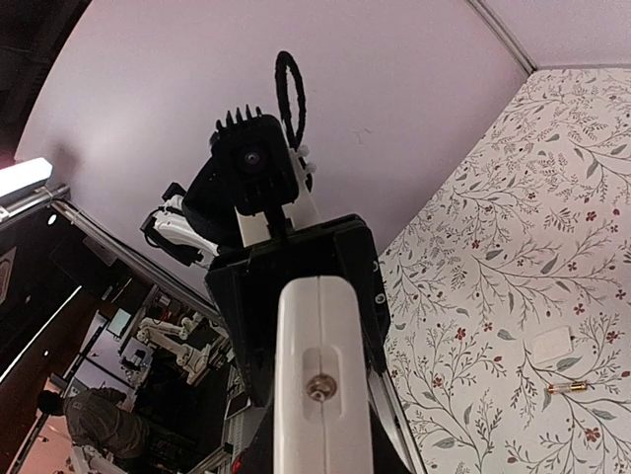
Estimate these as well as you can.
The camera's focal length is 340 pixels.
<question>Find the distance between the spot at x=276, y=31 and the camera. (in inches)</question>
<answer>It's roughly 24.5 in from the lens.</answer>
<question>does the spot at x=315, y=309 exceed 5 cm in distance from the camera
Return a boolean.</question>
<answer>true</answer>
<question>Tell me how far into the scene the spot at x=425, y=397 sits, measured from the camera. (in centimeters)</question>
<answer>Approximately 42.0 cm.</answer>
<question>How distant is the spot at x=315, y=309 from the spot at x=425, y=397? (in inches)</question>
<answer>roughly 17.4 in</answer>
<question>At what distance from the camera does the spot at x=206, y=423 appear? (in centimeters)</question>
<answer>The camera is 278.8 cm from the spot at x=206, y=423.</answer>
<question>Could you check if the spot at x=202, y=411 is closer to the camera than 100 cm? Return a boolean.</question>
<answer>false</answer>
